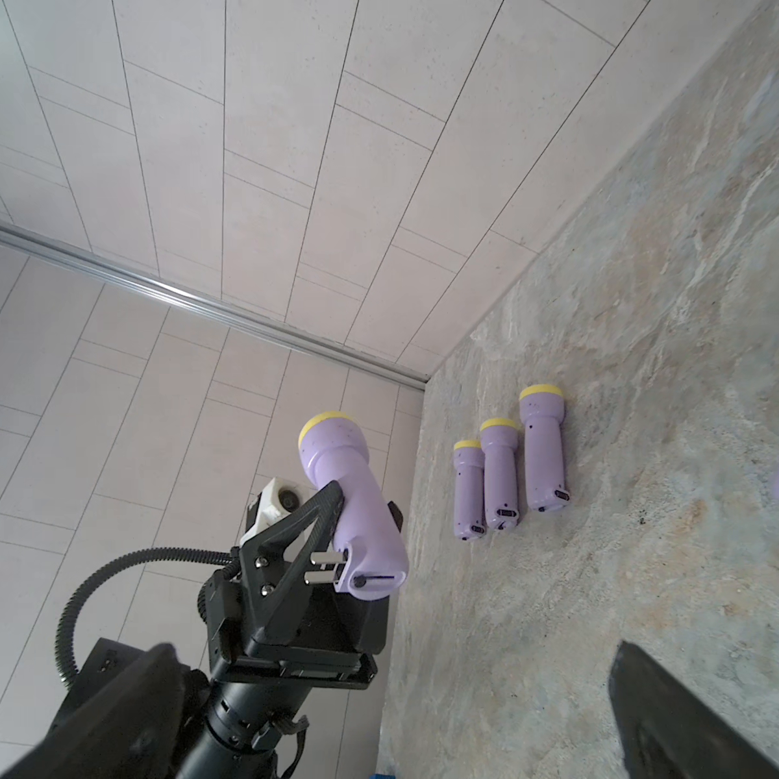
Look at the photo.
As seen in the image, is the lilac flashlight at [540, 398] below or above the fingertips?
Above.
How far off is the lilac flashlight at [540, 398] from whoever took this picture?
Approximately 0.469 m.
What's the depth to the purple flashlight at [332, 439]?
Approximately 0.301 m.
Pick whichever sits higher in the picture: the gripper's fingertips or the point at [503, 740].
The gripper's fingertips.
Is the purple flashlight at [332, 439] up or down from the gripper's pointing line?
Down.
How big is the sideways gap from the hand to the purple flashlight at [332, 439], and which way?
Left: 0.041 m.
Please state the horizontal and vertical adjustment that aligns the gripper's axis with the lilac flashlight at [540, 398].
Right: 0.159 m / down: 0.109 m.
